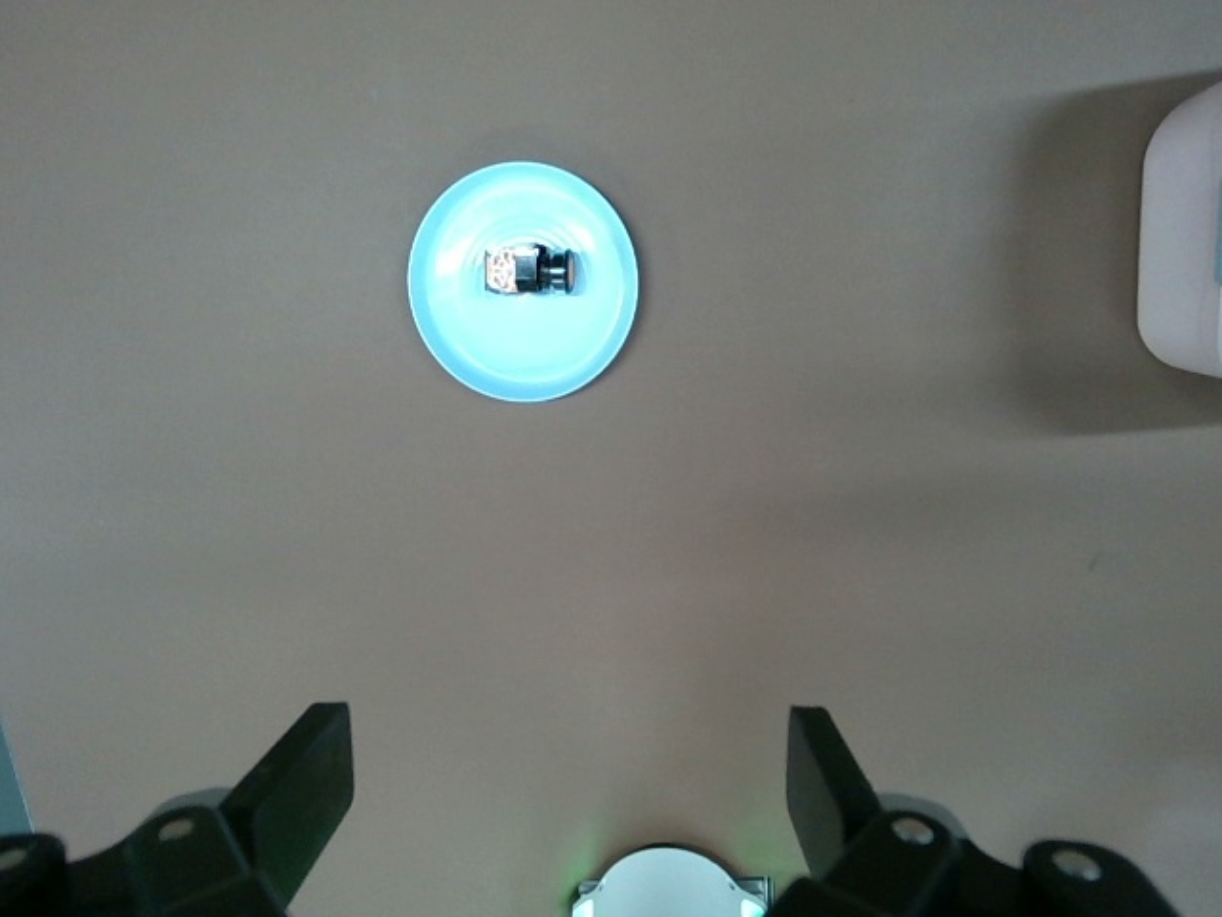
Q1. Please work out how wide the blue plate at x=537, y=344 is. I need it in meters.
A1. 0.184

